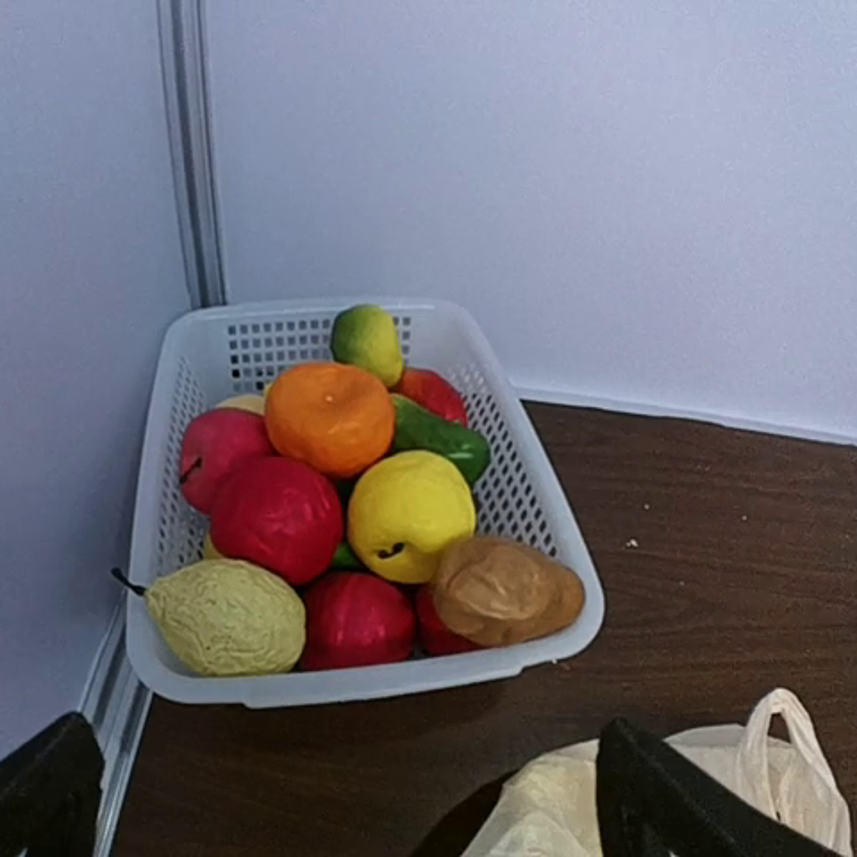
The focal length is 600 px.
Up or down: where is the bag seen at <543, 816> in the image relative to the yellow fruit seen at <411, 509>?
Down.
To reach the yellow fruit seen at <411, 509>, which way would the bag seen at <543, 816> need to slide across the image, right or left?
Left.
